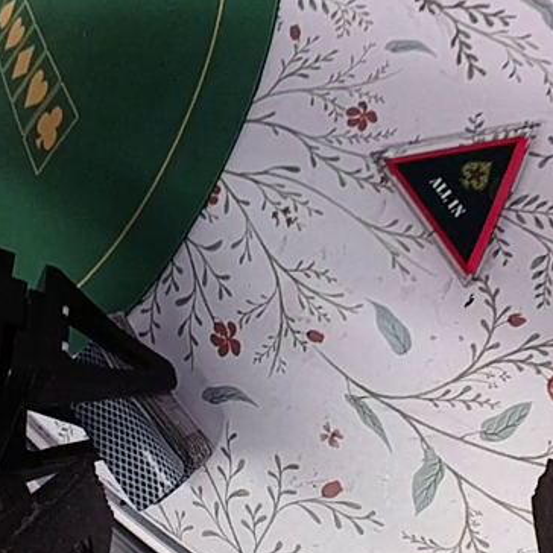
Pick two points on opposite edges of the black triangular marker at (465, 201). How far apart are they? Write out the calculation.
Real size ≈ 4.8 cm
Edge pixels: (456, 148), (477, 266)
Size in the image = sqrt((477 - 456)^2 + (266 - 148)^2) = 120 px
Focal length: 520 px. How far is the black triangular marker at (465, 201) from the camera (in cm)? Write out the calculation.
Distance from the camera = focal length * real size / size in the image = 520 * 4.8 / 120 = 20.8 cm
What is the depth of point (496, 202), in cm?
19.4
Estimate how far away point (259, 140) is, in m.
0.252
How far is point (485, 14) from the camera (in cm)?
21.0
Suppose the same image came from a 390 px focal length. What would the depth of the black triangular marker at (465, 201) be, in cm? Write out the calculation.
Distance from the camera = focal length * real size / size in the image = 390 * 4.8 / 120 = 15.6 cm
